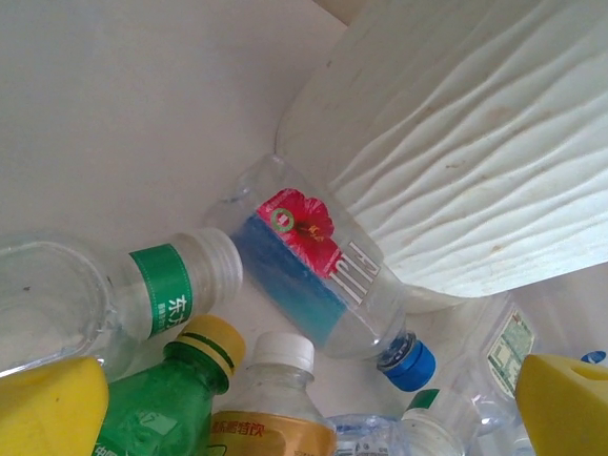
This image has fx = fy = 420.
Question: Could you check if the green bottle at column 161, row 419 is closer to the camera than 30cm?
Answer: yes

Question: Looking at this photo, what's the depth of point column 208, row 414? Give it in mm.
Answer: Its depth is about 167mm.

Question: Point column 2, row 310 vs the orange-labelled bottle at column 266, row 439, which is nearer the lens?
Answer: Point column 2, row 310, it seems.

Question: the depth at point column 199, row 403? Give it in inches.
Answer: Somewhere near 6.3in.

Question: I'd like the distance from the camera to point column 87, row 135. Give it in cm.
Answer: 22.8cm, roughly.

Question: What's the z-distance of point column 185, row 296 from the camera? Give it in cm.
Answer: Its depth is about 17.4cm.

